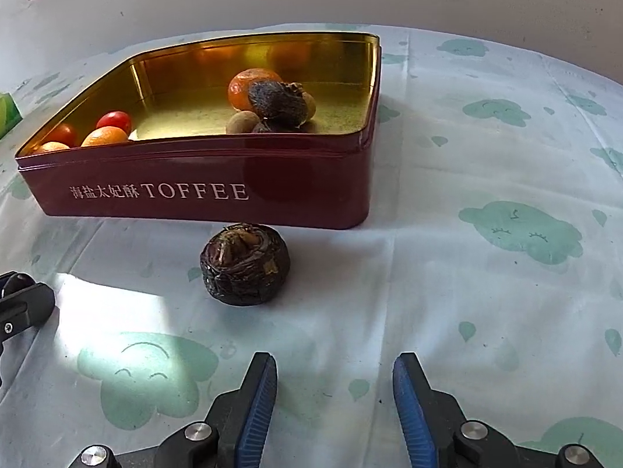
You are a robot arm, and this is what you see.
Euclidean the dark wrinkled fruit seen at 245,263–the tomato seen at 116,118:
19.6 cm
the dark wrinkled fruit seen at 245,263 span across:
3.7 cm
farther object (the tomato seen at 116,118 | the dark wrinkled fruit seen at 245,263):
the tomato
